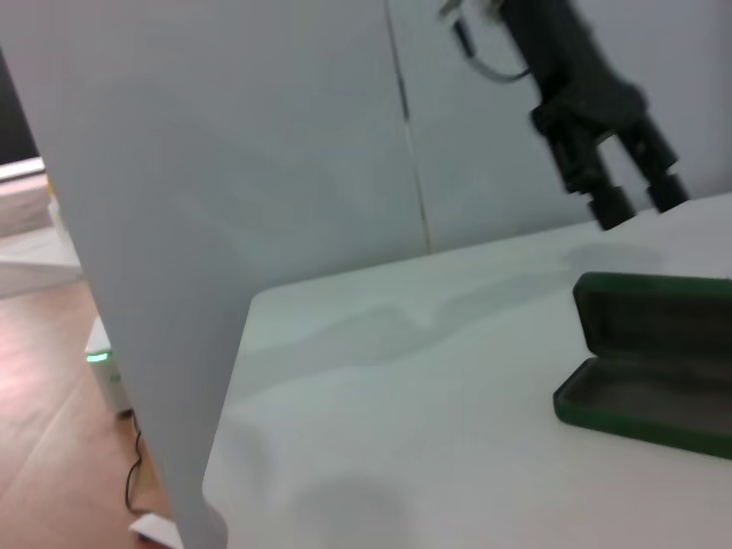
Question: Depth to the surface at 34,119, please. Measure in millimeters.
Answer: It's roughly 663 millimeters from the lens.

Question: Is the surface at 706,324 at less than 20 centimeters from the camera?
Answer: no

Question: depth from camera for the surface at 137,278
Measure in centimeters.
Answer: Estimated at 74.0 centimeters.

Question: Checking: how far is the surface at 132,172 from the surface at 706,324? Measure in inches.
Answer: Close to 21.2 inches.

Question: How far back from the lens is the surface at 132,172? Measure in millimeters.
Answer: The depth is 698 millimeters.

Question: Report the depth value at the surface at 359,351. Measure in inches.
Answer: Its depth is about 22.7 inches.

